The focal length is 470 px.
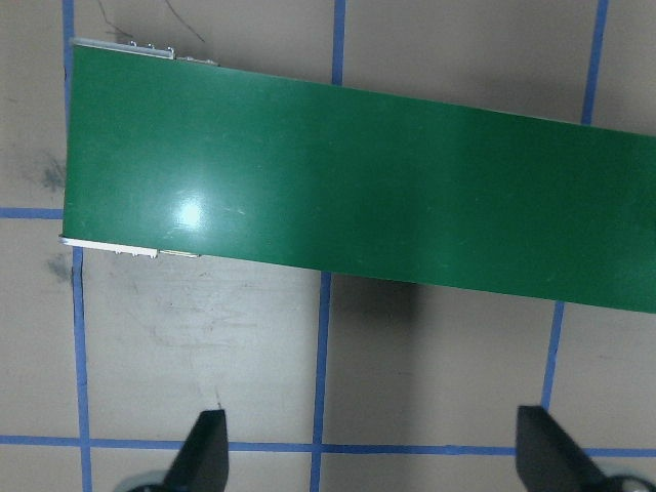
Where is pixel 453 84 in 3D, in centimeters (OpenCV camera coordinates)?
(11.4, -15.2, 44.8)

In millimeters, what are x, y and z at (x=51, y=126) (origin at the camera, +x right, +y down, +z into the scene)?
(-261, -110, 439)

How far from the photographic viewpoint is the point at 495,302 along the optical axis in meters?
0.486

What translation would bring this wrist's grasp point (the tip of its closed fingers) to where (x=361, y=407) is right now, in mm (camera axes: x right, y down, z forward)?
(18, 112, 339)

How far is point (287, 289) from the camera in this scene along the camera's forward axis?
0.474 meters

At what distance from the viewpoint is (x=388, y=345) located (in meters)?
0.489

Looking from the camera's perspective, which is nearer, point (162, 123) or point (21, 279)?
point (162, 123)

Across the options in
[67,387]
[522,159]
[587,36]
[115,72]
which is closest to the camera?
[115,72]

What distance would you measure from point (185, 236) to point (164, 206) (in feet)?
0.095

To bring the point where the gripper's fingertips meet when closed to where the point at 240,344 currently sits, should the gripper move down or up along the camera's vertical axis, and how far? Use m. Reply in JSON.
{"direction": "down", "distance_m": 0.043}

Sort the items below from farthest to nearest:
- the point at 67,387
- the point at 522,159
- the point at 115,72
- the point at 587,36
the point at 67,387 → the point at 587,36 → the point at 522,159 → the point at 115,72

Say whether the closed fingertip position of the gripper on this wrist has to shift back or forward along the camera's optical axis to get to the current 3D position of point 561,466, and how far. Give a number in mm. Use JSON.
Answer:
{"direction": "back", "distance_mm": 44}

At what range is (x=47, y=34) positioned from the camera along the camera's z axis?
42.6 cm

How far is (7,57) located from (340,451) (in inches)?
19.73

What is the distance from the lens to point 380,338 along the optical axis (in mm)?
487

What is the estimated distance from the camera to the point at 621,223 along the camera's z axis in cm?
40.8

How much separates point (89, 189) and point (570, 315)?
18.53 inches

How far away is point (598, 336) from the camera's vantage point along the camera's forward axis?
1.631ft

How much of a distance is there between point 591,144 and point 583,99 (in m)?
0.083

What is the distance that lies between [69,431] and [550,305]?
51.5cm

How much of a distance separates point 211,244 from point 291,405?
0.677 ft

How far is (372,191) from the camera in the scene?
391 millimetres

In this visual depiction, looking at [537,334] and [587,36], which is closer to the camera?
[587,36]

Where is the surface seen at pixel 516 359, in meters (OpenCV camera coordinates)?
(0.193, 0.120, 0.497)

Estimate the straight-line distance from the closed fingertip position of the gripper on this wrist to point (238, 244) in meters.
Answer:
0.254

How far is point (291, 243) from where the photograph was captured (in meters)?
0.393
